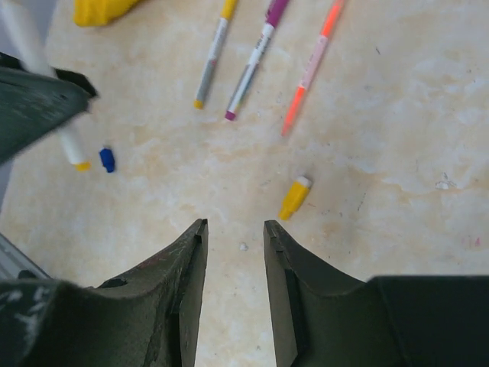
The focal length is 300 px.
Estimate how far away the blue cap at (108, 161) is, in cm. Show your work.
Real span ≈ 3.7 cm
Endpoints: (104, 146), (111, 172)
Span in pixels = √((111 − 104)² + (172 − 146)²) = 27 px
Depth = focal length × real span ÷ span in pixels = 300 × 3.7 ÷ 27 = 41.1 cm
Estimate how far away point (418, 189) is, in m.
0.218
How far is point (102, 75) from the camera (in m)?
0.436
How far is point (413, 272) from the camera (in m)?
0.214
